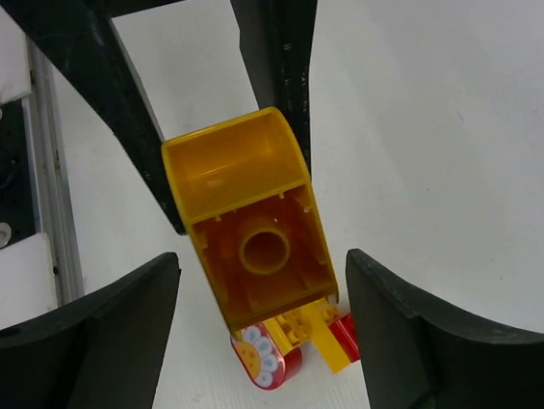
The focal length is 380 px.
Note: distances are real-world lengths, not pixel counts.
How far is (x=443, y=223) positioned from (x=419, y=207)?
0.03m

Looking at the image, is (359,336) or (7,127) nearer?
(359,336)

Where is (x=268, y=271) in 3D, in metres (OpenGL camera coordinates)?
(-0.001, -0.019, -0.108)

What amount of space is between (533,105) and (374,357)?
0.35 m

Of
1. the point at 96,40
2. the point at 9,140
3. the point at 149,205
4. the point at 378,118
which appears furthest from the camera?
the point at 9,140

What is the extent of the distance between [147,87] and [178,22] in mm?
96

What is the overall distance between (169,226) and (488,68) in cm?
35.6

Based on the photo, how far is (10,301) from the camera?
0.42m

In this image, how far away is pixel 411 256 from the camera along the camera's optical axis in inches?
13.16

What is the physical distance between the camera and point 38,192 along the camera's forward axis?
1.470 feet

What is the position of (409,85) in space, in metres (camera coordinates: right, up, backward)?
(0.139, 0.120, -0.382)

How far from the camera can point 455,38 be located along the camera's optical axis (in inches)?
15.18

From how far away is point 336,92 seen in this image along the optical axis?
40.0cm

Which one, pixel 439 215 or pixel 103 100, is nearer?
pixel 103 100

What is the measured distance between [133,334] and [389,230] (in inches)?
11.19

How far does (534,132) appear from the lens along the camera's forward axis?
33.9cm

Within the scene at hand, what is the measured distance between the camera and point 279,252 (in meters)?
0.11

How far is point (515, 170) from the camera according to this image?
0.33 meters

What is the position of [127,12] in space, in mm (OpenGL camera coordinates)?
(-50, 67, -133)

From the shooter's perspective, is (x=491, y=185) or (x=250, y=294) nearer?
(x=250, y=294)

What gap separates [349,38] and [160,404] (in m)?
0.42

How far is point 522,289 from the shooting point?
306 millimetres

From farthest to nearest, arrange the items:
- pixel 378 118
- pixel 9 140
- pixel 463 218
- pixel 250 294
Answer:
pixel 9 140, pixel 378 118, pixel 463 218, pixel 250 294
